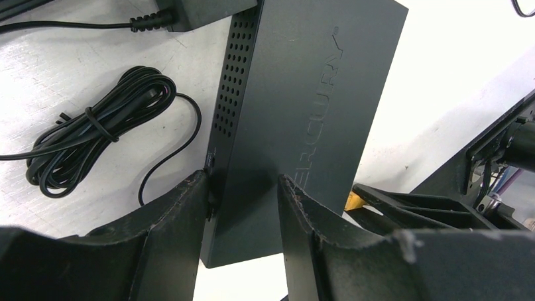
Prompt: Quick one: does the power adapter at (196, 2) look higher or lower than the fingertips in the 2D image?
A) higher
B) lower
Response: A)

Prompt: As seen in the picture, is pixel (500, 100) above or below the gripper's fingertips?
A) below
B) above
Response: B)

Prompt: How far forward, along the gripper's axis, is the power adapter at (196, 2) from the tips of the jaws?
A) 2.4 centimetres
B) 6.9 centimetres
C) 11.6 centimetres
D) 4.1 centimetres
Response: A)

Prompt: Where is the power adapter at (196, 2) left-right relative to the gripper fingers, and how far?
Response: left: 1.5 centimetres

